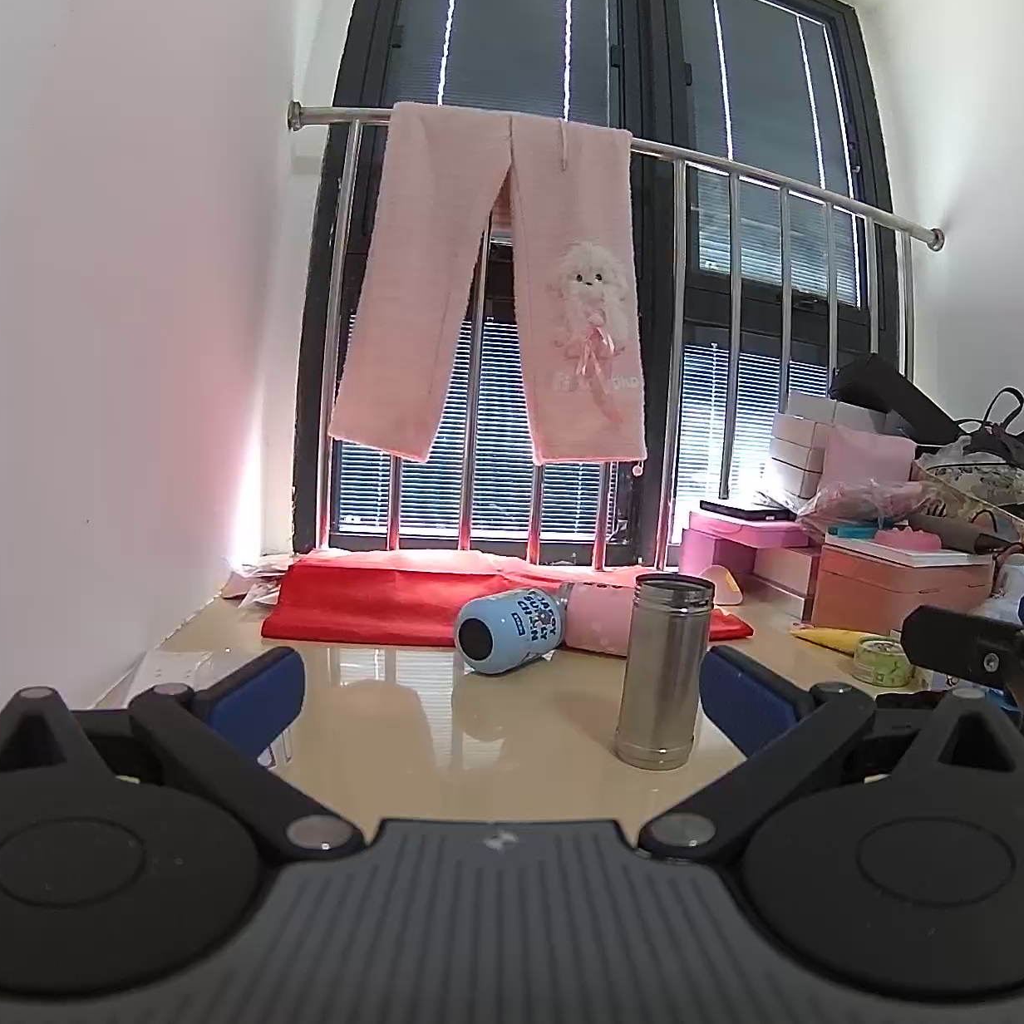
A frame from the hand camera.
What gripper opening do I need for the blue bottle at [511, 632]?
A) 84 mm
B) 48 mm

A) 84 mm

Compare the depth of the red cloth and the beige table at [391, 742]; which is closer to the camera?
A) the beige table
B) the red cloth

A) the beige table

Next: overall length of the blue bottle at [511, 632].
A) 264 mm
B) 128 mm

B) 128 mm

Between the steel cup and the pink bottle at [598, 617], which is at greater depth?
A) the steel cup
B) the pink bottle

B) the pink bottle

